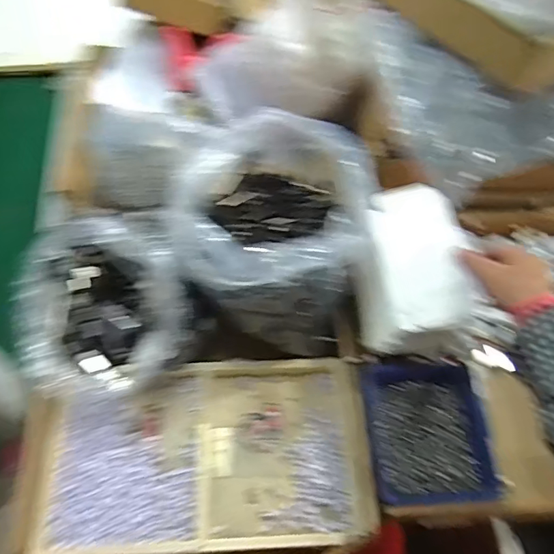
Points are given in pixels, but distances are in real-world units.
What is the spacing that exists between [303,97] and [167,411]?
1.548ft

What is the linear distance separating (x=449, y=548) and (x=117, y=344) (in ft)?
2.14

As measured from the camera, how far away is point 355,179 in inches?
20.67

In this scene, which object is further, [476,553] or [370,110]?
[476,553]

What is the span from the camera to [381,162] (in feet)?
2.16

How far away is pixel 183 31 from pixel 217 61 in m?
0.08

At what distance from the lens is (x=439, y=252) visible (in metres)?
0.55

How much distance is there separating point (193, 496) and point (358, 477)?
0.17m

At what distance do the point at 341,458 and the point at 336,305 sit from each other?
170 millimetres

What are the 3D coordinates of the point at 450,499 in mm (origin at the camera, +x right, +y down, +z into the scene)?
(176, 225, 504)

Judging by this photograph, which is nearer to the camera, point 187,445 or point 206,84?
point 187,445

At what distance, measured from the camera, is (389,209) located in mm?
590

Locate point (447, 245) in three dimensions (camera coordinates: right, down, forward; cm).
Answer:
(18.7, -3.4, 54.9)

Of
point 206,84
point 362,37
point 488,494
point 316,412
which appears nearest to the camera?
point 488,494

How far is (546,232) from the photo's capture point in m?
0.67

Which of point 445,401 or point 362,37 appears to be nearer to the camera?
point 445,401

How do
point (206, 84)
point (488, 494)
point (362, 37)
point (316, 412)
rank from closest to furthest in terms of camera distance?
point (488, 494) → point (316, 412) → point (362, 37) → point (206, 84)

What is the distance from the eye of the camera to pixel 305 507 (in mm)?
526

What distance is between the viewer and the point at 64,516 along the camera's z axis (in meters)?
0.50

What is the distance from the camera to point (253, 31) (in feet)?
2.45

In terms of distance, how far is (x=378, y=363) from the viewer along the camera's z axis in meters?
0.58

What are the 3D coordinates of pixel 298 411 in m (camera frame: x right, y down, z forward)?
(0.025, 0.158, 0.583)

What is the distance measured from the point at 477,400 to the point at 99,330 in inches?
17.16
